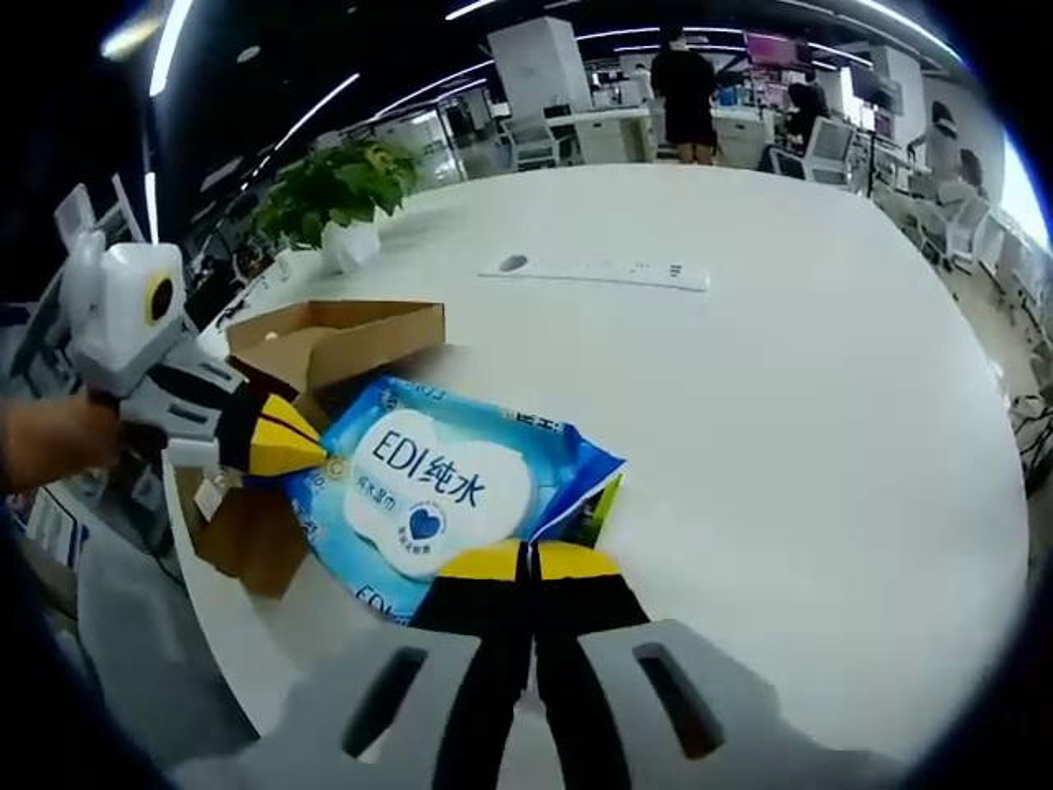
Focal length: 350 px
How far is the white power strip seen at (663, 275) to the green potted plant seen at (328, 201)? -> 61.5 cm
